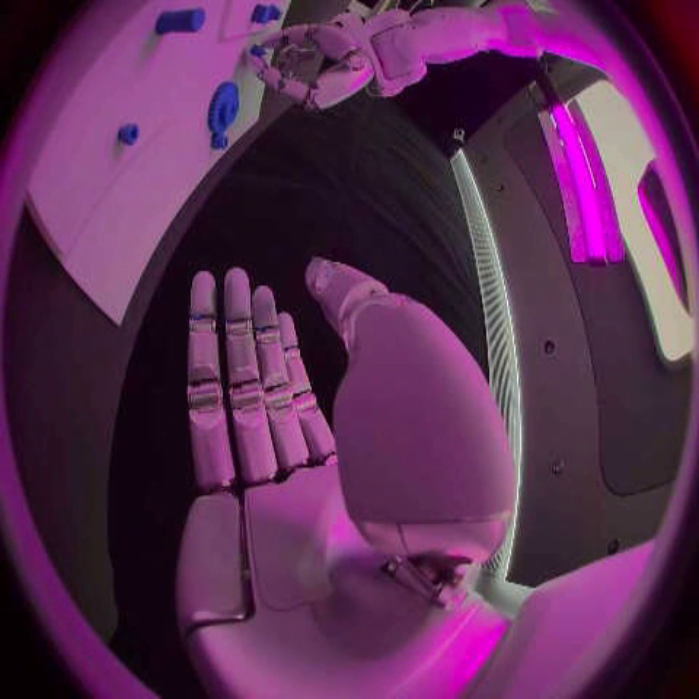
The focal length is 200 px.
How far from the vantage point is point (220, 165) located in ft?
0.773

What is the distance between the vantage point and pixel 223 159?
0.770 feet

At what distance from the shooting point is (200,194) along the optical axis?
0.218 m
